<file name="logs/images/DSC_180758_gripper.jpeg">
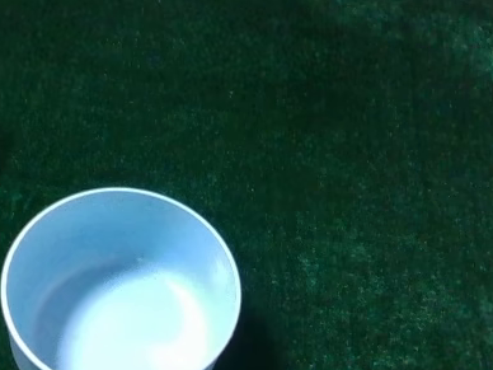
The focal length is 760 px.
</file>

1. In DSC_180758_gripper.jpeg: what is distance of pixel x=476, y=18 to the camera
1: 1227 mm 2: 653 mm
2
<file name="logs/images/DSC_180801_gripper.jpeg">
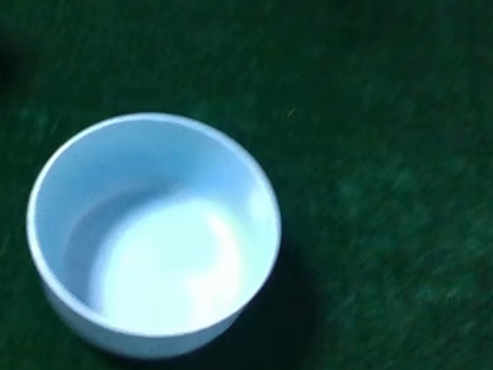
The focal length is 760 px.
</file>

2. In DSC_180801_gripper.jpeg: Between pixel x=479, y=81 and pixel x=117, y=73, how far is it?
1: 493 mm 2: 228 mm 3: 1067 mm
2
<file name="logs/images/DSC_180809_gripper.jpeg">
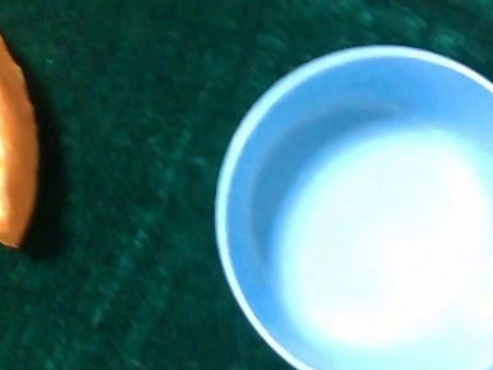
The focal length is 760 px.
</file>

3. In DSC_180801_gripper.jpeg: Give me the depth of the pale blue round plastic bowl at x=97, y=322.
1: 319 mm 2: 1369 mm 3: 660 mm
1
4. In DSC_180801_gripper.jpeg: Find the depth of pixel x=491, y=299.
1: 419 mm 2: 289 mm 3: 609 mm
1
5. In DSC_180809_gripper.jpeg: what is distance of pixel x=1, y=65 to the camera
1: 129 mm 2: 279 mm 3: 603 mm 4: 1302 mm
2
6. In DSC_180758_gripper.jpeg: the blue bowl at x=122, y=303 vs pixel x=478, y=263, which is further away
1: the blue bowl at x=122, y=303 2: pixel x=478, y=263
2
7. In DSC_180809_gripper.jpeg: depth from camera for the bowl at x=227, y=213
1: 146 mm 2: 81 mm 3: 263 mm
3
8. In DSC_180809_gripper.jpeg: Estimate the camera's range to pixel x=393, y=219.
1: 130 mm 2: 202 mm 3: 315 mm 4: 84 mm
3
